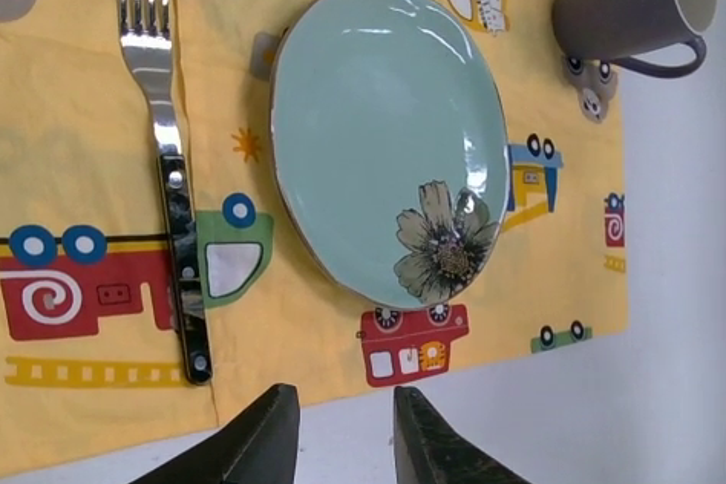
<question>After a 100 millimetres push forward along its pointing axis, is the end effector still shy of the fork at x=163, y=155?
[A] No [B] Yes</question>
<answer>B</answer>
<question>How far to the side of the end effector does the fork at x=163, y=155 lie?
[A] 92 millimetres left [B] 92 millimetres right</question>
<answer>A</answer>
